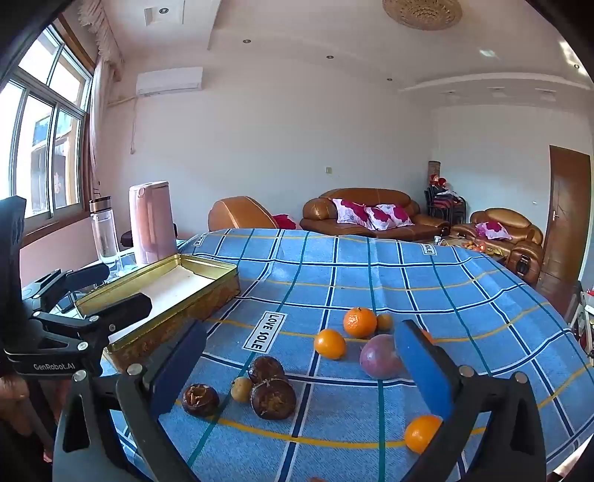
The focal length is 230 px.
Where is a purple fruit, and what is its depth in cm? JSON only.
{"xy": [380, 360], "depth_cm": 20.7}
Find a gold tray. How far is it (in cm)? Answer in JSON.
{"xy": [215, 285], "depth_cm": 35.3}
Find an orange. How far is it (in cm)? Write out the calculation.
Pixel: (359, 322)
Opposite edges: (343, 322), (377, 322)
Size in pixels = 377 - 343 = 34 px
Real size ≈ 4.6 cm
Distance = focal length · real size / size in pixels = 230 · 4.6 / 34 = 31.1 cm
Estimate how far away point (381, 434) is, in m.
0.149
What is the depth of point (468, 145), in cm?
297.9
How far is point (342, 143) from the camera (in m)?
2.955
